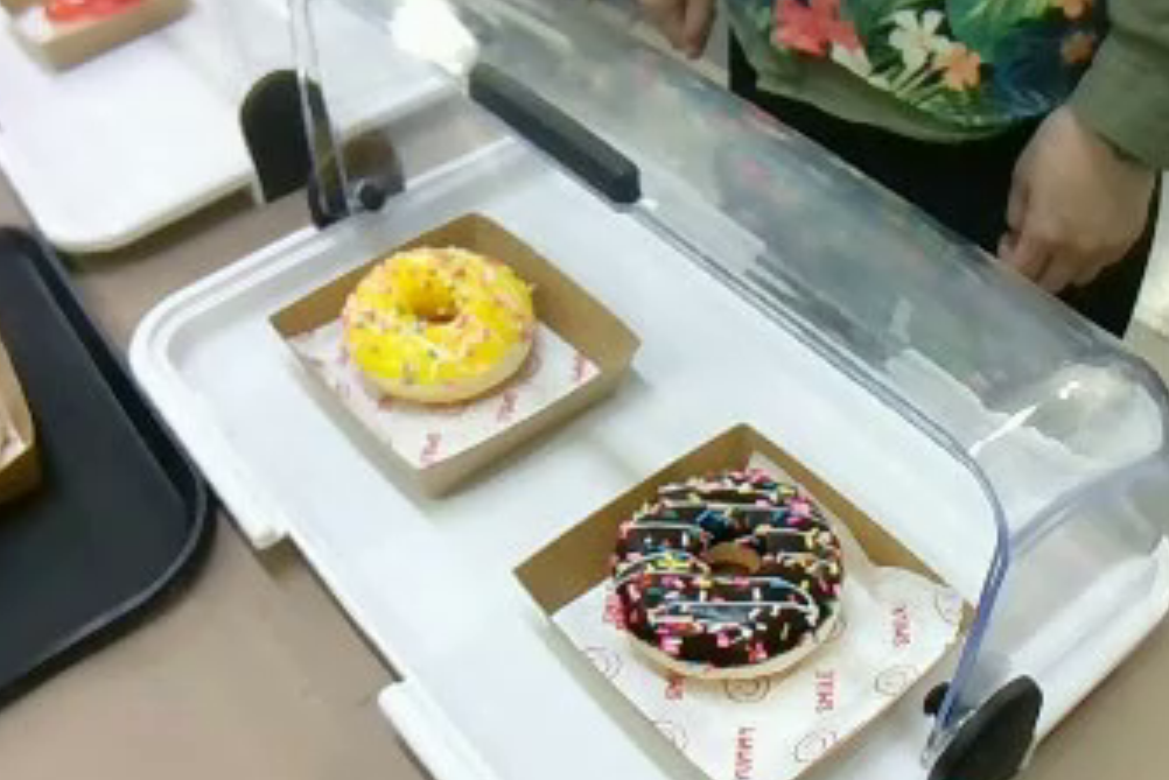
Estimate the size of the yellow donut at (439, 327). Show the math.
True size ≈ 9.2 cm
Edge pixels: (344, 327), (533, 327)
Apparent size = 533 − 344 = 189 px
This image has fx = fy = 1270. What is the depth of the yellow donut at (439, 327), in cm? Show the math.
Depth = focal length × true size / apparent size = 1270 × 9.2 / 189 = 61.8 cm
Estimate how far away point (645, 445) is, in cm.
59.3
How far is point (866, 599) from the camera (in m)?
0.511
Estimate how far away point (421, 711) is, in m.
0.472
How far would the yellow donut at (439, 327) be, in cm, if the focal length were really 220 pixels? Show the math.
Depth = focal length × true size / apparent size = 220 × 9.2 / 189 = 10.7 cm
